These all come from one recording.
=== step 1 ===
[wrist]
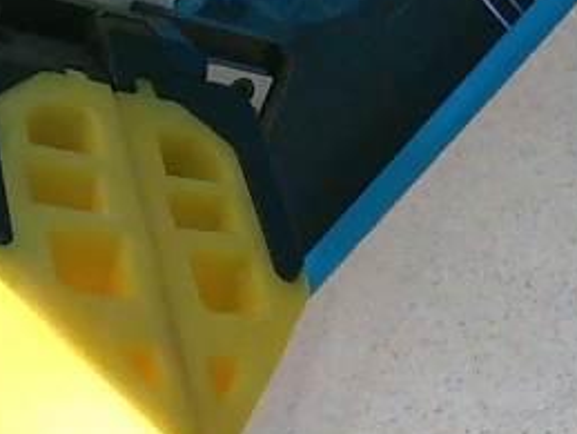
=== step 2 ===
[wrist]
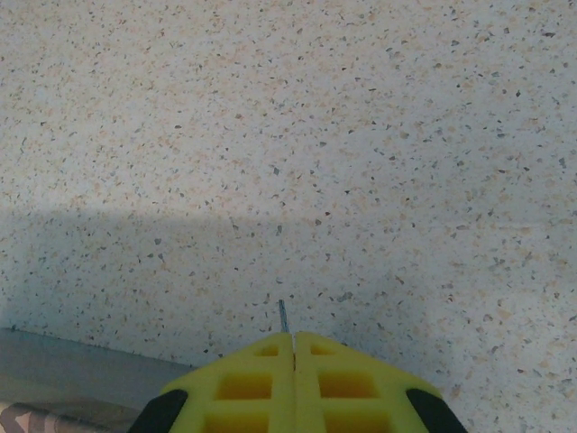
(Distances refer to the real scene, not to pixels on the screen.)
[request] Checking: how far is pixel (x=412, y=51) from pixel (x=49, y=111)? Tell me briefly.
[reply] Straight-line distance, pixel (x=412, y=51) to pixel (x=49, y=111): 9 inches.
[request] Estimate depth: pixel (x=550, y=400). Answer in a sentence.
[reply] Seen from the camera, pixel (x=550, y=400) lies at a depth of 5 inches.
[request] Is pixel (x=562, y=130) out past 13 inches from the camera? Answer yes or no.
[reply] no
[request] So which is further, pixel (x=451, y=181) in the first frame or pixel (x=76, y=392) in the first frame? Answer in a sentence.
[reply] Measured from the camera, the farther of pixel (x=451, y=181) in the first frame and pixel (x=76, y=392) in the first frame is pixel (x=451, y=181) in the first frame.
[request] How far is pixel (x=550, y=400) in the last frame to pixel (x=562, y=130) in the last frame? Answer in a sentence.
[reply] The vector from pixel (x=550, y=400) in the last frame to pixel (x=562, y=130) in the last frame has a length of 4 inches.
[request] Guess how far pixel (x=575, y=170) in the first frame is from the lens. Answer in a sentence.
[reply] From the lens, pixel (x=575, y=170) in the first frame is about 25 inches away.
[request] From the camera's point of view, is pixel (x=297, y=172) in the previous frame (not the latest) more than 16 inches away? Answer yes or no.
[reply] yes
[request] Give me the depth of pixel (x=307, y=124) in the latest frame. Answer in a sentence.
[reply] Seen from the camera, pixel (x=307, y=124) in the latest frame lies at a depth of 7 inches.
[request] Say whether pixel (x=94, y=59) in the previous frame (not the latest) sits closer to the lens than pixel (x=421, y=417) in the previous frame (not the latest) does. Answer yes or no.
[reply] yes
